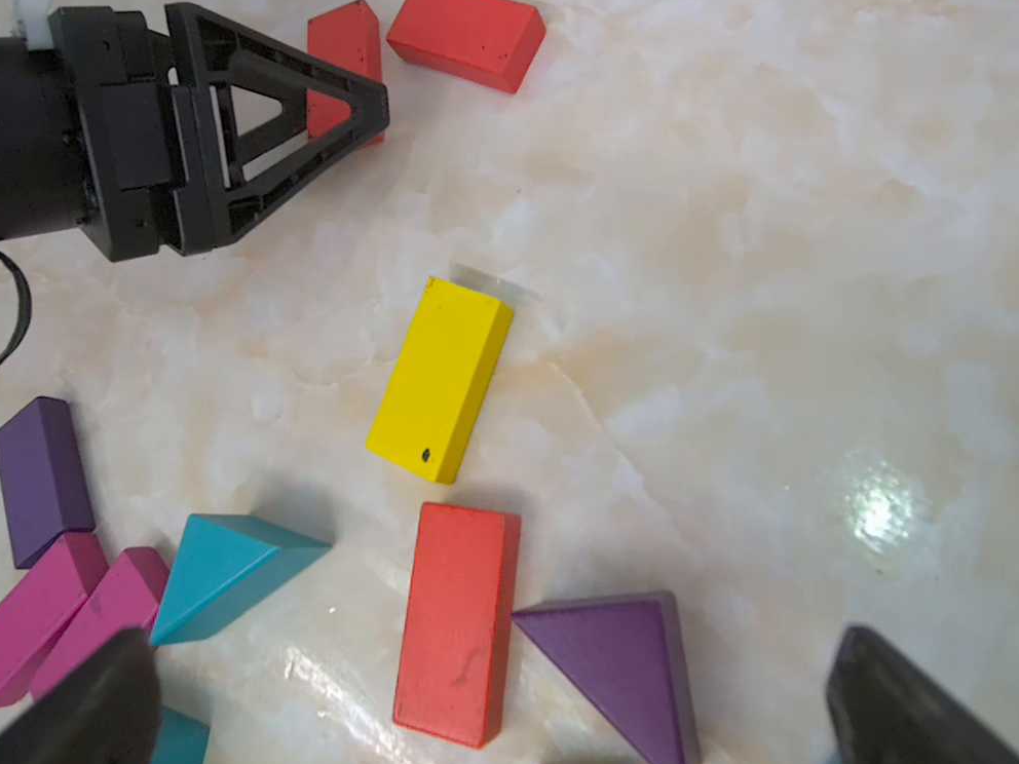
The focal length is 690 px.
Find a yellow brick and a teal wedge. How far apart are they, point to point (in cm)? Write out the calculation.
Yellow brick: pixel (441, 376), depth ≈ 23.1 cm
Teal wedge: pixel (220, 567), depth ≈ 22.7 cm
Offset across the image ≈ 9.3 cm
Depth offset = 23.1 - 22.7 = 0.4 cm
Distance = sqrt(offset across the image^2 + depth offset^2) = sqrt(9.3^2 + 0.4^2) = 9.3 cm
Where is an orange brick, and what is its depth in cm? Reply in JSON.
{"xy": [455, 621], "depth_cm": 20.5}
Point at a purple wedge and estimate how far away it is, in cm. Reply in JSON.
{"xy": [615, 666], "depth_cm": 17.3}
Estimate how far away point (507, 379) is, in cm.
24.0
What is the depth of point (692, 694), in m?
0.191
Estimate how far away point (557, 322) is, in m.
0.239
